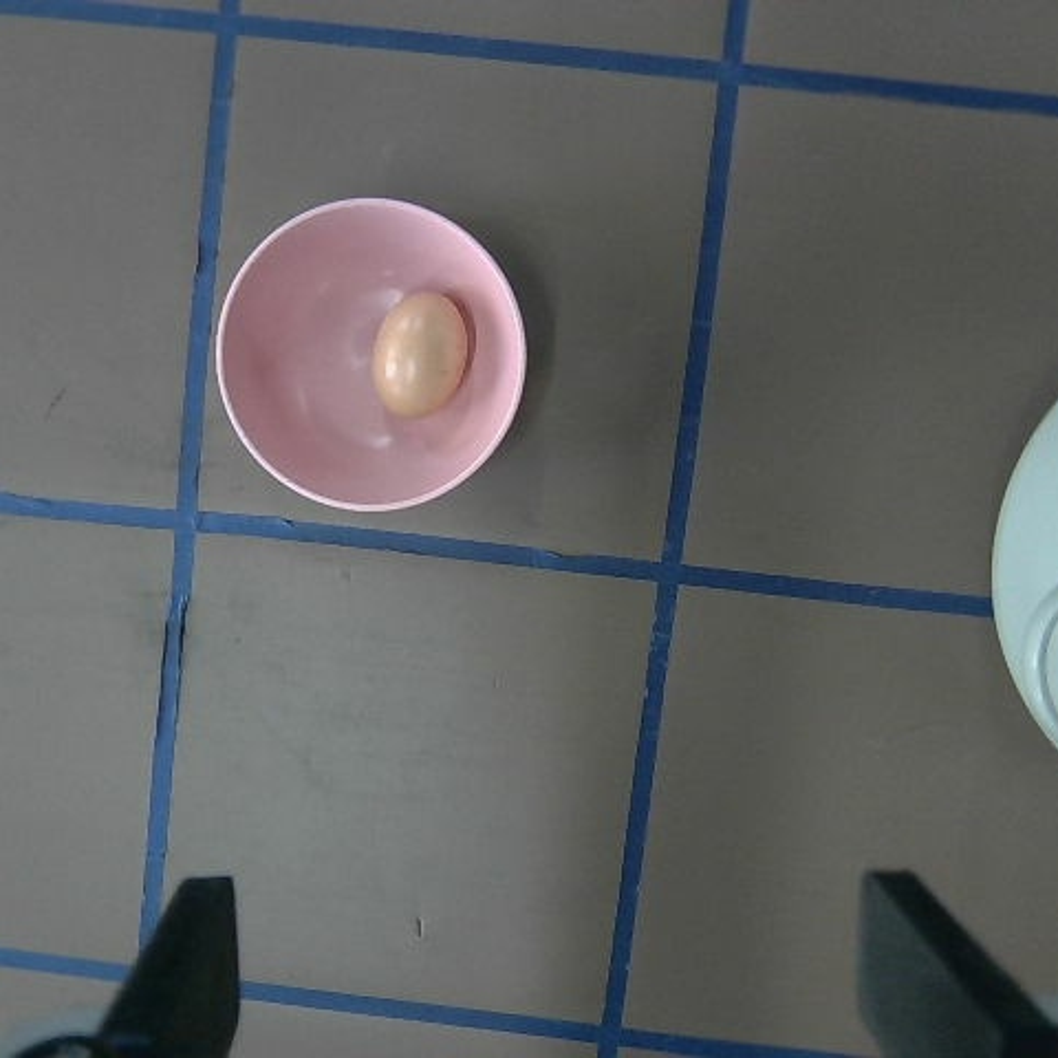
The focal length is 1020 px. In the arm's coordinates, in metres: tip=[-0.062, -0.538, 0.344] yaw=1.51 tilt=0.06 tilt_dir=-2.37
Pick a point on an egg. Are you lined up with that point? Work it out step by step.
Egg: at (419, 351)
Going straight down, the gripper lands at: (517, 602)
Offset right in the picture ≈ -0.043 m
Offset up in the picture ≈ 0.119 m
Picture right, in the arm's axes = (cos(yaw), sin(yaw)) = (cos(1.51), sin(1.51)) = (0.061, 0.998)
Picture up, in the arm's axes = (-sin(yaw), cos(yaw)) = (-0.998, 0.061)
Move = offset right × picture right + offset up × picture up = -0.043 × (0.061, 0.998) + 0.119 × (-0.998, 0.061) = (-0.121, -0.036) m
New position = tip + move = (-0.062, -0.538) + (-0.121, -0.036) = (-0.183, -0.574) m
Length of the move = √((-0.121)² + (-0.036)²) = 0.126 m
Lined up (within 0.02 m)? 0.126 ≥ 0.02, so no
